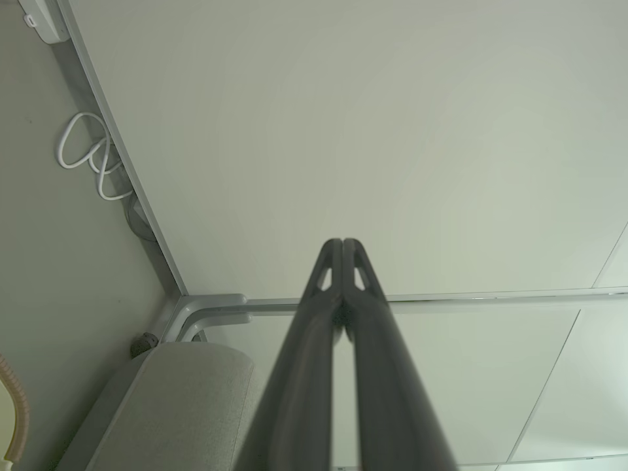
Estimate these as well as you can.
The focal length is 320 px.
Measured from the camera, the farther of point (x=513, y=436) and point (x=466, y=35) is point (x=513, y=436).
The distance from point (x=513, y=436) to point (x=496, y=301) is 890 millimetres.
Point (x=275, y=278) sits 898 millimetres from the camera.
